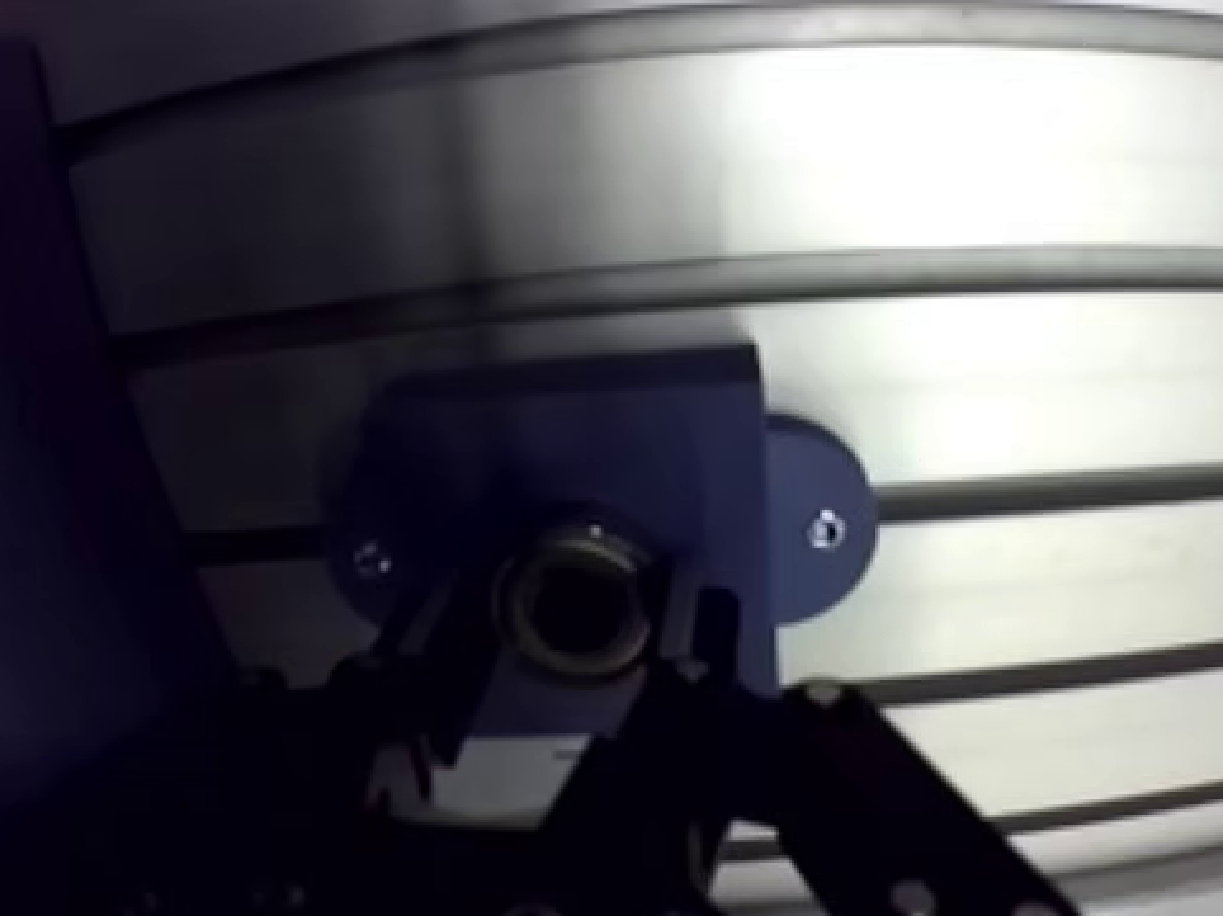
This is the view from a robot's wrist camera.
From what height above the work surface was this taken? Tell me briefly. It's 18.6 centimetres up.
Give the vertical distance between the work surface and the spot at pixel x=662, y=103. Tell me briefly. It's 0.0 centimetres up.
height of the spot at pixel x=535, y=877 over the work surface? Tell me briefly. Its height is 12.3 centimetres.
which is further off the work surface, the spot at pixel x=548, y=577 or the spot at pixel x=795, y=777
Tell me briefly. It's the spot at pixel x=795, y=777.
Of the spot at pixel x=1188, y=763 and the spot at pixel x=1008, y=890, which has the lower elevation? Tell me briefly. It's the spot at pixel x=1188, y=763.
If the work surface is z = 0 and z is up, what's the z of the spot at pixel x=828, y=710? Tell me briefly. Its height is 8.5 centimetres.
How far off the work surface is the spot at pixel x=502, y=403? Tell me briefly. It's 2.4 centimetres up.
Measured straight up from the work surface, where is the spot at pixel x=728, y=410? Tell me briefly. Its height is 2.5 centimetres.
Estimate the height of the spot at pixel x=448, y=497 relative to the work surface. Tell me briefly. It's 2.5 centimetres up.
